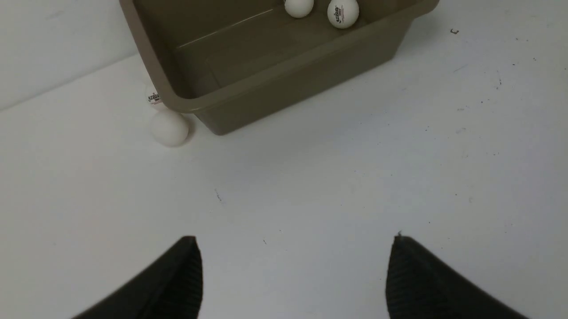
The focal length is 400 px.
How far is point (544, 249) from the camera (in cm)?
37.5
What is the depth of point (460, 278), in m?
0.091
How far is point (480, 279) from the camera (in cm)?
36.2
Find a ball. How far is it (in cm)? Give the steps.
Pixel: (168, 123)
Opposite edges: (151, 119), (186, 136)
Size in the image = sqrt((186 - 151)^2 + (136 - 119)^2) = 39 px
Physical size ≈ 4.1 cm
Distance = focal length * physical size / size in the image = 400 * 4.1 / 39 = 42.1 cm
